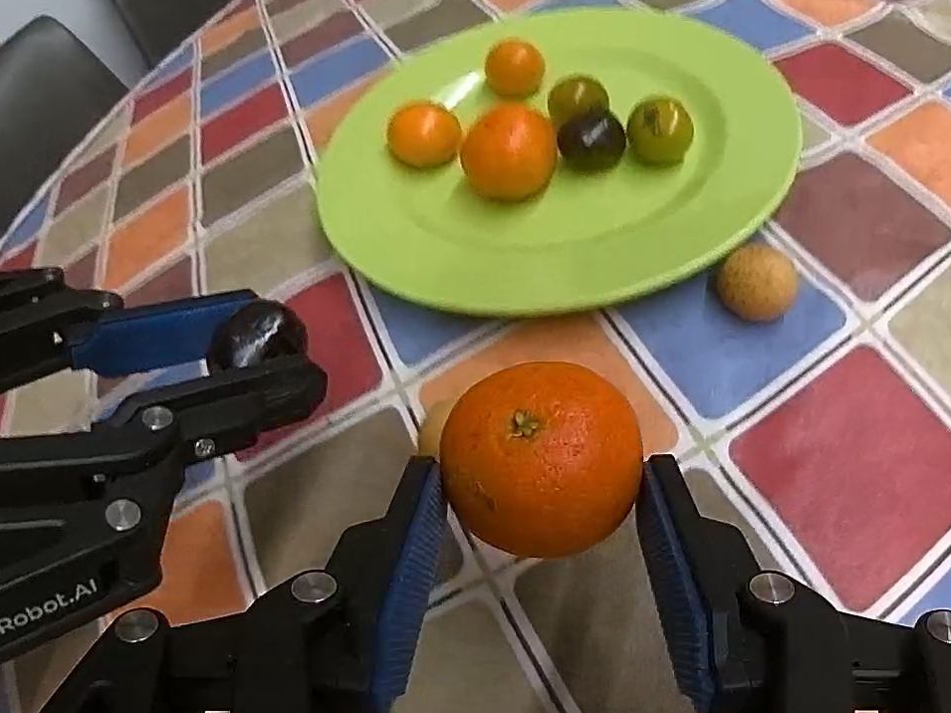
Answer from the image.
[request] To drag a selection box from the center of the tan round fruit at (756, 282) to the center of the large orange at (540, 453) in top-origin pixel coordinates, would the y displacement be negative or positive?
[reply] Positive.
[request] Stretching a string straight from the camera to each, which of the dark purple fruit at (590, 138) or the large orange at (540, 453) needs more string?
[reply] The dark purple fruit.
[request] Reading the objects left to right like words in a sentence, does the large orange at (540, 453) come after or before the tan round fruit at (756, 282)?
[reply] Before.
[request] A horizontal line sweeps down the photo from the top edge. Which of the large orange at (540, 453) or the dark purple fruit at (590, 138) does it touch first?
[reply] The dark purple fruit.
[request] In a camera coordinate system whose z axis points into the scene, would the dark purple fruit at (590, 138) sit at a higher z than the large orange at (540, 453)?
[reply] Yes.
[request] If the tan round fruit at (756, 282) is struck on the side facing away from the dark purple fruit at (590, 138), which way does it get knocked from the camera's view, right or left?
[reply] Left.
